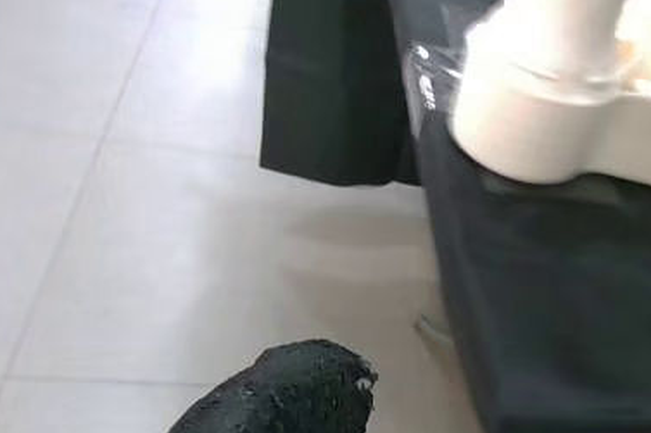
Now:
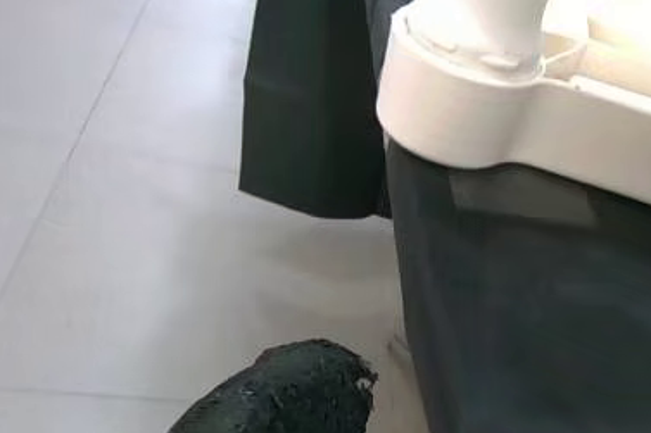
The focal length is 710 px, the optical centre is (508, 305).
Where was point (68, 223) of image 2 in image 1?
[102, 211]
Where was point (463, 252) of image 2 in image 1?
[543, 246]
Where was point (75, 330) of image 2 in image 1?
[116, 316]
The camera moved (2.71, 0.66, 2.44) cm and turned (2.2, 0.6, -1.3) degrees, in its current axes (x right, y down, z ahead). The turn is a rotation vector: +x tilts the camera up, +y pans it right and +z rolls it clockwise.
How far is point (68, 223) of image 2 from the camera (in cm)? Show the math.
In image 1: (102, 211)
Lens distortion: small
With the camera's turn undone = (102, 211) rotated by (-2.2, -0.6, 1.3) degrees = (96, 229)
Disparity in x = 96 - 68 = 28 px
Pixels from centre = 96 - 508 = -412 px
Depth = (focal length * move right - pixels from centre * move ahead) / disparity = (710 * 2.71 - (-412) * 2.44) / 28 = (1924.1 - (-1005.28)) / 28 = 2929.38 / 28 = 104.6 cm
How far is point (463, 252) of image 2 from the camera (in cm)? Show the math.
In image 1: (543, 246)
Lens distortion: small
With the camera's turn undone = (543, 246) rotated by (-2.2, -0.6, 1.3) degrees = (536, 274)
Disparity in x = 536 - 463 = 73 px
Pixels from centre = 536 - 508 = 28 px
Depth = (focal length * move right - pixels from centre * move ahead) / disparity = (710 * 2.71 - 28 * 2.44) / 73 = (1924.1 - 68.32) / 73 = 1855.78 / 73 = 25.4 cm
